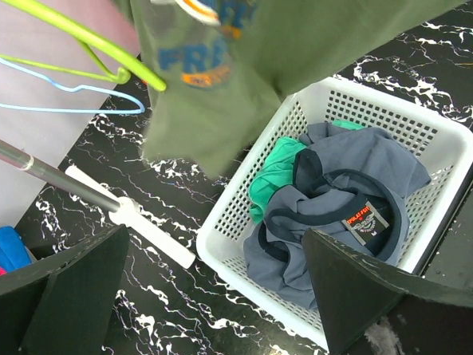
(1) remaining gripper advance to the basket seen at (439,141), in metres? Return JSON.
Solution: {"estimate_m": 0.255}
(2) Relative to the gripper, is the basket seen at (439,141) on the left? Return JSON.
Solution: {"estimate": false}
